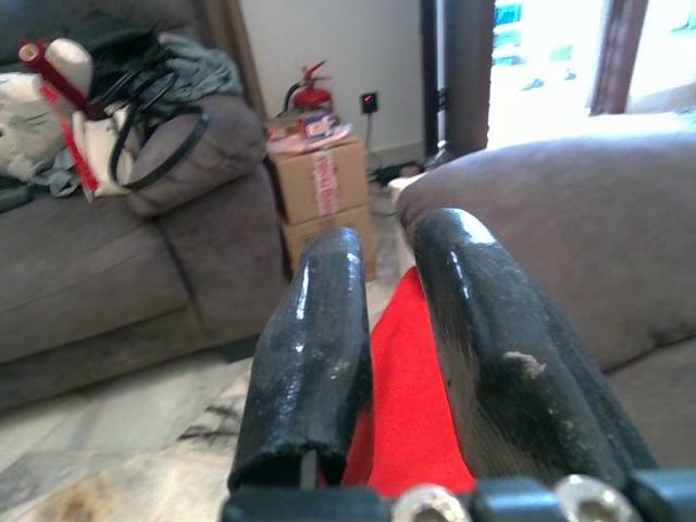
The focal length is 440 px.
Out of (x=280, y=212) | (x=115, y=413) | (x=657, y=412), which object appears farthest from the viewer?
(x=280, y=212)

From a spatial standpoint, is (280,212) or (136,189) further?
(280,212)

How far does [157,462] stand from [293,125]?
87.7cm

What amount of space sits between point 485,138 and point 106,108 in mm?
895

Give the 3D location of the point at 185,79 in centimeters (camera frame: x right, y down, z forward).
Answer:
(-39.5, -42.8, 108.3)

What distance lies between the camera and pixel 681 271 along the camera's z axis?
1.314 ft

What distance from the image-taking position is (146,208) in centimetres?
82.6

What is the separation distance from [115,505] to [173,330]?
1.125ft

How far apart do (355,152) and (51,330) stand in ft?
2.560

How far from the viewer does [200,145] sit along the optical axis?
805mm

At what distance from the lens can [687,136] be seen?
500 mm

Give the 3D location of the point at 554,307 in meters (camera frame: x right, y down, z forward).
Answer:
(0.032, 0.008, 0.068)

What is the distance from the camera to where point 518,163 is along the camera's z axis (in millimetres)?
473

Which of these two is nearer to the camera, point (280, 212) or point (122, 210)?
point (122, 210)

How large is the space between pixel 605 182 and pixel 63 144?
107.1 centimetres

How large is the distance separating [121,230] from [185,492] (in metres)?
0.517

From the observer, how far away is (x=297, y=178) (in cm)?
111.4

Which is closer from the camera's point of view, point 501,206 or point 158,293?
point 501,206

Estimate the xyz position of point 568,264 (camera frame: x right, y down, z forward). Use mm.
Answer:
(200, 10, 391)

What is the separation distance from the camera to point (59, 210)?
90.6cm

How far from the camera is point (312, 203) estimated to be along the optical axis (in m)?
1.157

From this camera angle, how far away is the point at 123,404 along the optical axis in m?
1.023

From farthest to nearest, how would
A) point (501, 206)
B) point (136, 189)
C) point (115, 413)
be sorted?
point (115, 413), point (136, 189), point (501, 206)
